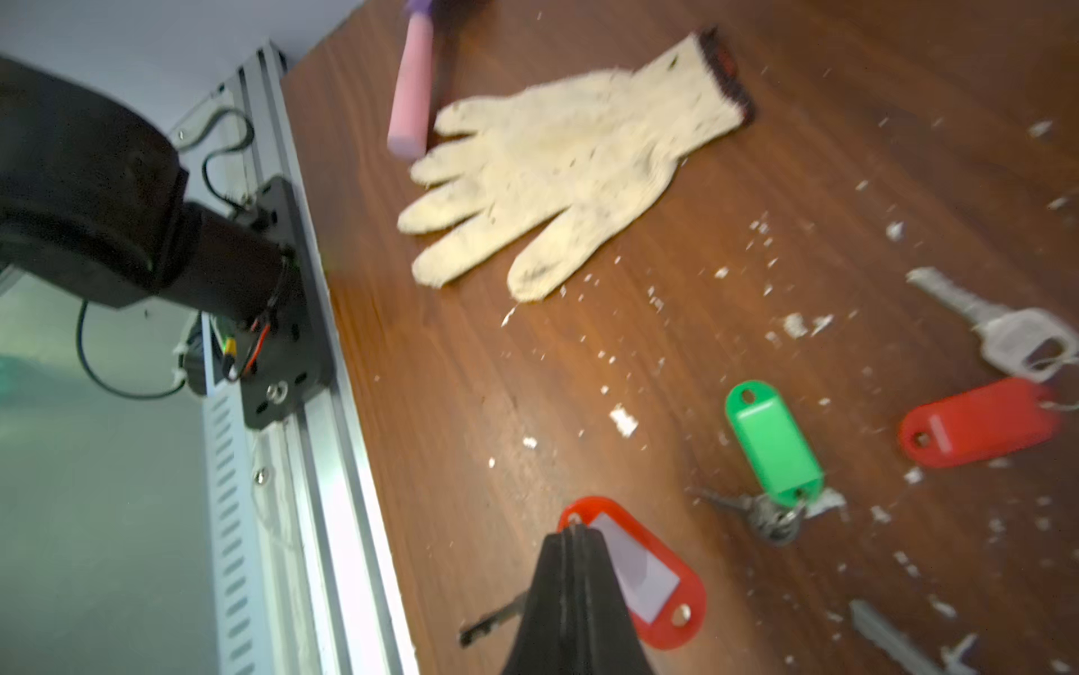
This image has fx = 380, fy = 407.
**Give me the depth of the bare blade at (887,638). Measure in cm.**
13.2 cm.

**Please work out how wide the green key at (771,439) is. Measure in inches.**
0.9 in.

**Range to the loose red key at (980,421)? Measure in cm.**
13.6 cm.

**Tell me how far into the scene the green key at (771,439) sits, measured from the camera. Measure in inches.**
6.3 in.

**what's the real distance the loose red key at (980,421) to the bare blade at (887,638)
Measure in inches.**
3.1 in.

